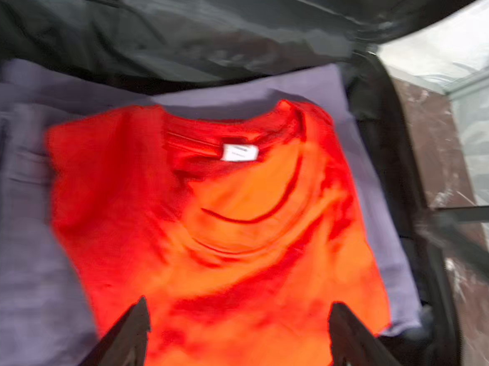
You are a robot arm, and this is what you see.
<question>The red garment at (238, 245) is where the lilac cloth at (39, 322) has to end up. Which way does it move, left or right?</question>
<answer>right</answer>
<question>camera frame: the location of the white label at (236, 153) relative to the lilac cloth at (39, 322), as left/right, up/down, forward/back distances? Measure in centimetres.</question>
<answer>right by 9.1 cm; up by 7.6 cm; forward by 9.0 cm</answer>
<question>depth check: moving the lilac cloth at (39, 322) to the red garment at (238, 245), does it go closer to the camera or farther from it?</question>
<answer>farther</answer>
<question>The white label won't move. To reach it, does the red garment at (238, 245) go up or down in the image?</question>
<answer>up</answer>
